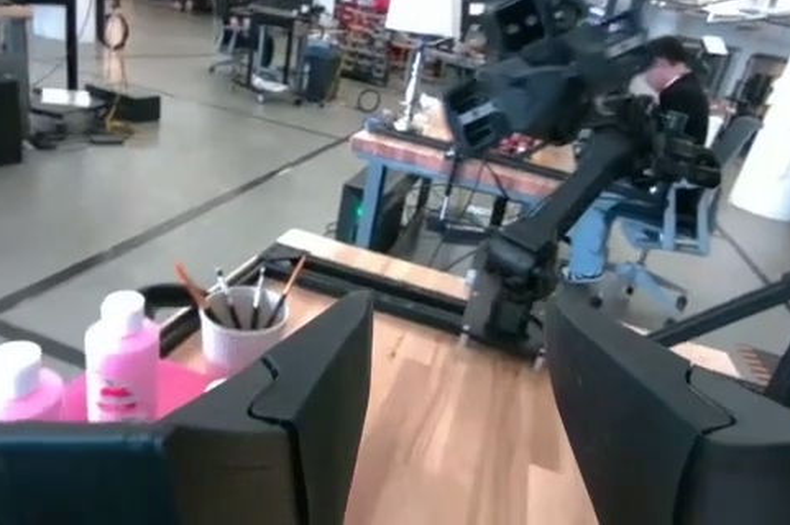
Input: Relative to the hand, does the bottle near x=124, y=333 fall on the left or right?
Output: left
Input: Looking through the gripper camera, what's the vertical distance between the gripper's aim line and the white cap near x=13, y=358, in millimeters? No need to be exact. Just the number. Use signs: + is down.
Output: 122
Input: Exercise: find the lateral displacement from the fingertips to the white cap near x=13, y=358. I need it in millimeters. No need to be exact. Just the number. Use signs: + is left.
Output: 250
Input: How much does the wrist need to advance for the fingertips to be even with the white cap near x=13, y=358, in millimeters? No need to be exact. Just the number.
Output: 173
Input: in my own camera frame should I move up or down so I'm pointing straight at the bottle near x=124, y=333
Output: down
